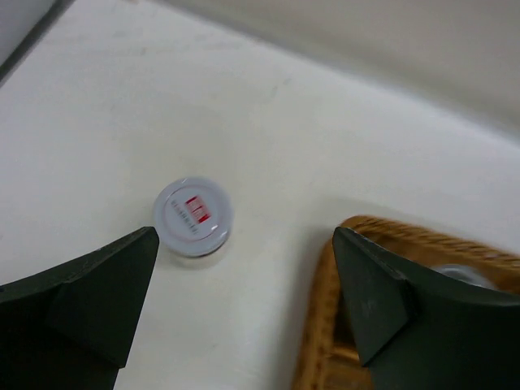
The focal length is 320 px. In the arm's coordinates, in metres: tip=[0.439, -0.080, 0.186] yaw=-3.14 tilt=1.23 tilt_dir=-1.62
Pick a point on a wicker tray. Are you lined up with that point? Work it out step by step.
Wicker tray: pixel (317, 359)
Where the gripper would land if lowered vertically: (223, 277)
Gap right in the picture ≈ 0.074 m
Gap up in the picture ≈ -0.070 m
Picture right, in the arm's axes = (cos(yaw), sin(yaw)) = (cos(-3.14), sin(-3.14)) = (-1.000, -0.002)
Picture up, in the arm's axes = (-sin(yaw), cos(yaw)) = (0.002, -1.000)
Move = gap right × picture right + gap up × picture up = 0.074 × (-1.000, -0.002) + (-0.070) × (0.002, -1.000) = (-0.074, 0.070) m
Target = tip + move = (0.439, -0.080) + (-0.074, 0.070) = (0.365, -0.010) m
Length of the move = √((-0.074)² + 0.070²) = 0.102 m
Lined up (within 0.02 m)? 0.102 ≥ 0.02, so no
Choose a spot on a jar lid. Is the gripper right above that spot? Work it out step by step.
Jar lid: pixel (192, 209)
Where the gripper would land if lowered vertically: (223, 277)
Gap right in the picture ≈ -0.030 m
Gap up in the picture ≈ 0.040 m
Picture right, in the arm's axes = (cos(yaw), sin(yaw)) = (cos(-3.14), sin(-3.14)) = (-1.000, -0.002)
Picture up, in the arm's axes = (-sin(yaw), cos(yaw)) = (0.002, -1.000)
Move = gap right × picture right + gap up × picture up = -0.030 × (-1.000, -0.002) + 0.040 × (0.002, -1.000) = (0.030, -0.040) m
Target = tip + move = (0.439, -0.080) + (0.030, -0.040) = (0.469, -0.120) m
Length of the move = √(0.030² + (-0.040)²) = 0.050 m
Lined up (within 0.02 m)? 0.050 ≥ 0.02, so no
